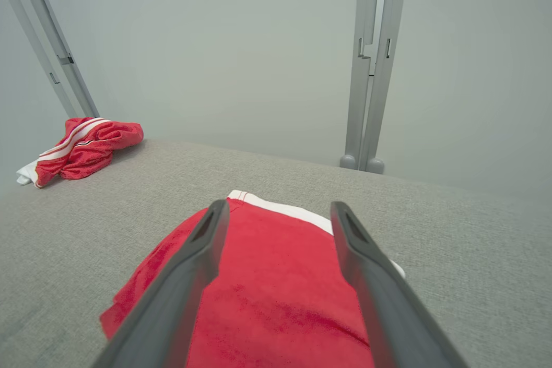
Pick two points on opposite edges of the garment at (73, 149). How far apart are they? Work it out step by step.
Real size ≈ 21.7 cm
Endpoints: (17, 180), (125, 122)
Size in the image = √((125 − 17)² + (180 − 122)²) = 123 px
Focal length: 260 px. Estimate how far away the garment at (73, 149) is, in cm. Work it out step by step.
Distance from the camera = focal length × real size / size in the image = 260 × 21.7 / 123 = 45.9 cm
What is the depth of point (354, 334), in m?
0.138
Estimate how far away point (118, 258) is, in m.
0.263
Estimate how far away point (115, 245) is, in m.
0.279
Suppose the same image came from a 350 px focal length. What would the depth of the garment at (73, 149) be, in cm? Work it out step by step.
Distance from the camera = focal length × real size / size in the image = 350 × 21.7 / 123 = 61.7 cm
